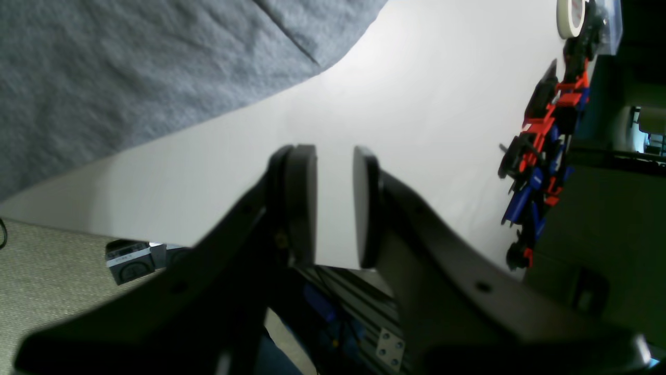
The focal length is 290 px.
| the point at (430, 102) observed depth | 0.349 metres |
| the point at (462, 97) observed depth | 0.392 metres |
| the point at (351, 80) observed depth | 0.264 metres |
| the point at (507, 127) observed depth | 0.501 metres |
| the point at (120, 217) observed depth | 0.174 metres |
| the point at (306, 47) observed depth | 0.225 metres |
